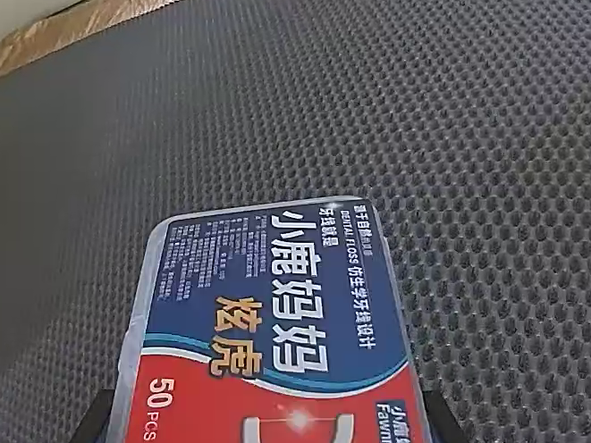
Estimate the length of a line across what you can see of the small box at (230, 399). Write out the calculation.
Real size: about 5.7 cm
Edge pixels: (112, 412), (416, 381)
Size in the image = sqrt((416 - 112)^2 + (412 - 381)^2) = 306 px
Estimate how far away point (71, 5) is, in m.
0.605
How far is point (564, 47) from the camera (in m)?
0.200
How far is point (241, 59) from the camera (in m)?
0.312
